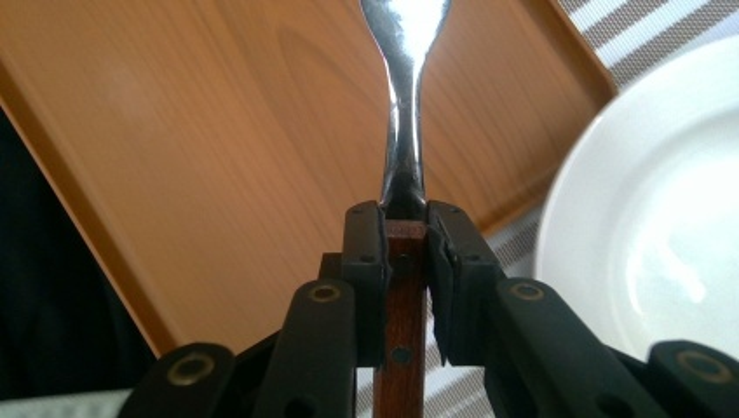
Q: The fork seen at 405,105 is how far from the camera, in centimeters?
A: Close to 8.9 cm.
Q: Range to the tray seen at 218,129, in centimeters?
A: Estimated at 20.8 cm.
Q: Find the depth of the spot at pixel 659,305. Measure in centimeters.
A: Somewhere near 18.6 cm.
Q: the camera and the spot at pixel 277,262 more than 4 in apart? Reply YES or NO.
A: YES
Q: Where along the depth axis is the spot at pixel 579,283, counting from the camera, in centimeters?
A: I'd estimate 16.7 cm.
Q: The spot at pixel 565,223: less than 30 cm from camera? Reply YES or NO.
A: YES
